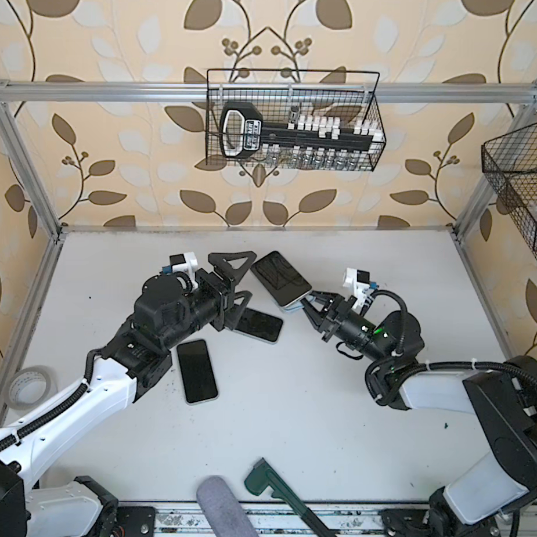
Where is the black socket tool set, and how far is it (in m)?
(302, 141), 0.850 m
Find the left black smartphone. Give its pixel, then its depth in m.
(198, 376), 0.931 m
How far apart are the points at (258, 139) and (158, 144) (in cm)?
29.8
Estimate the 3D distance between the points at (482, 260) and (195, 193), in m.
0.822
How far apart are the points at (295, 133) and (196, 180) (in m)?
0.364
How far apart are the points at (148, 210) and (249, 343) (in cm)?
49.3
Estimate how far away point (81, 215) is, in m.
1.236
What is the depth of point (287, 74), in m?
0.919
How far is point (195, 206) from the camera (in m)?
1.207
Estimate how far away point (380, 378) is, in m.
0.718
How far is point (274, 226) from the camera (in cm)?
126.5
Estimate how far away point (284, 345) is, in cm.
100.3
